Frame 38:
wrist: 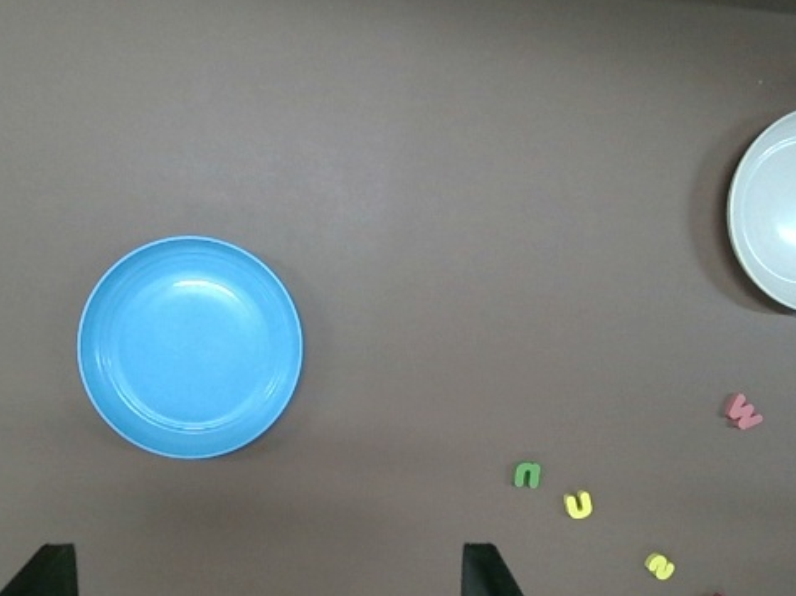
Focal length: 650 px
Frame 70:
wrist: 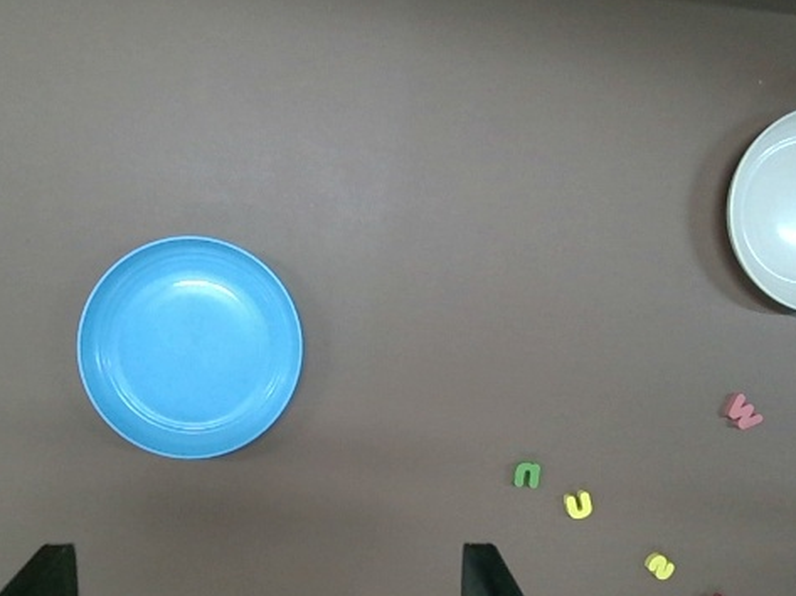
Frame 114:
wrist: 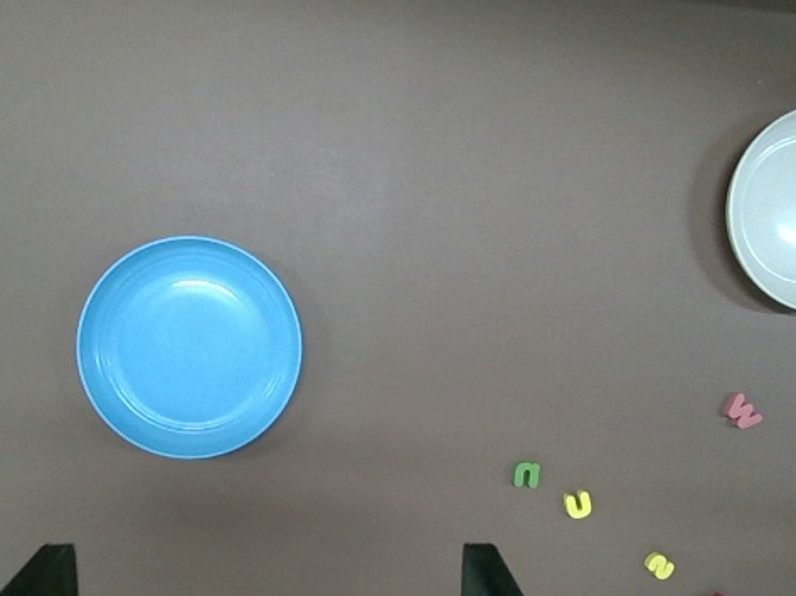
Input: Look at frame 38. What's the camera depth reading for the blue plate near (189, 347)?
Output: ~59.6 centimeters.
